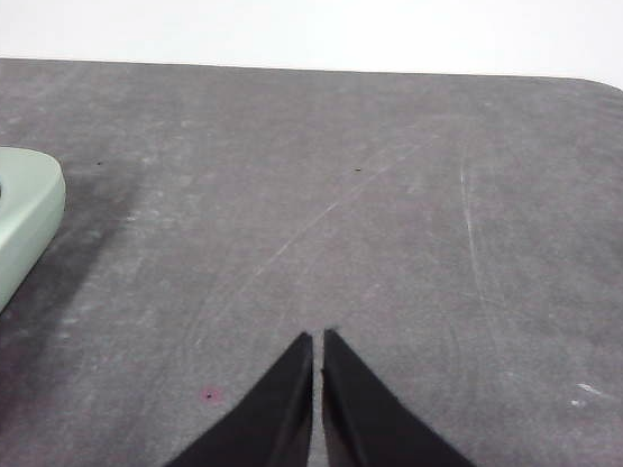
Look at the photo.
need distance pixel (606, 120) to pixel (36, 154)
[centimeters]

Roughly 58.1 cm in a straight line.

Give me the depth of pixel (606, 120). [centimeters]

58.2 cm from the camera.

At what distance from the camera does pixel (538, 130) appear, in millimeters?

Roughly 544 mm.

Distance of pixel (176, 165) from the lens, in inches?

About 17.3 in from the camera.

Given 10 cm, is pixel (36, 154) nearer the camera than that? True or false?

False.

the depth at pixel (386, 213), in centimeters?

Around 39.1 cm.

